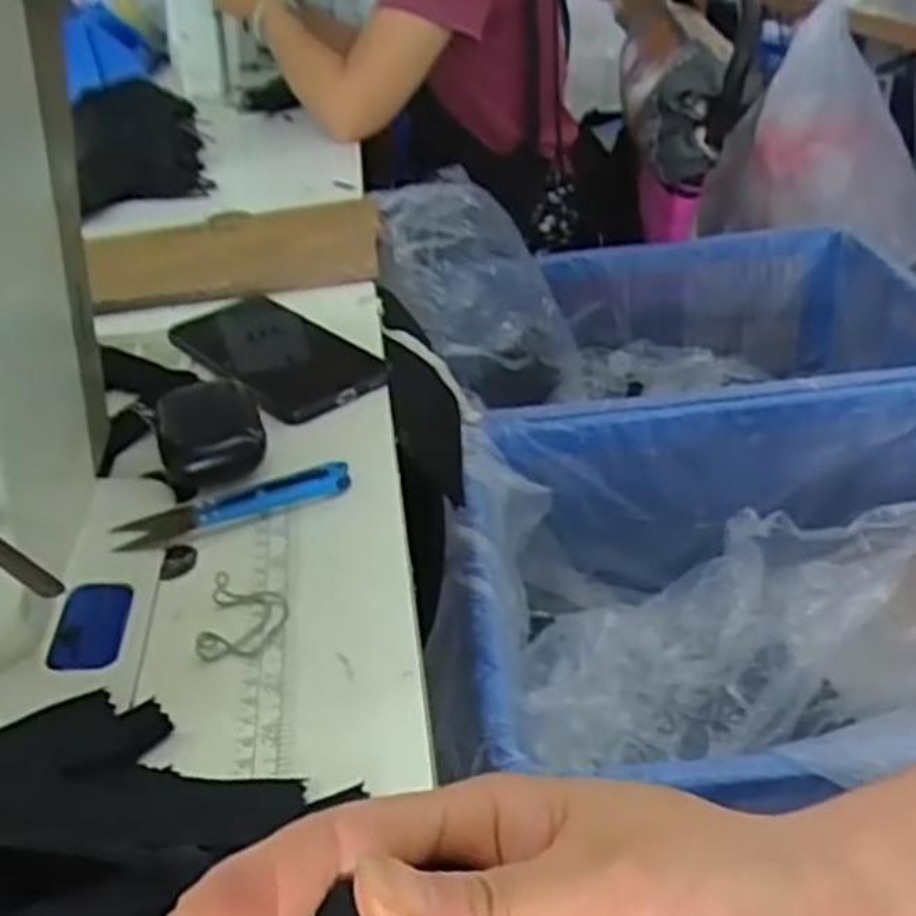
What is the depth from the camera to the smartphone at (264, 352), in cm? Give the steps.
Edges: (168, 332), (387, 378)
Real size parallel to the image plane ≈ 14.2 cm
Size in pixels = √((387 - 168)² + (378 - 332)²) = 224 px
Focal length ≈ 930 px
Distance = focal length · real size / size in pixels = 930 · 14.2 / 224 = 59.0 cm
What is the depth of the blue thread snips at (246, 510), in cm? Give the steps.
Edges: (115, 548), (351, 482)
Real size parallel to the image plane ≈ 12.0 cm
Size in pixels = √((351 - 115)² + (548 - 482)²) = 245 px
Distance = focal length · real size / size in pixels = 930 · 12.0 / 245 = 45.6 cm
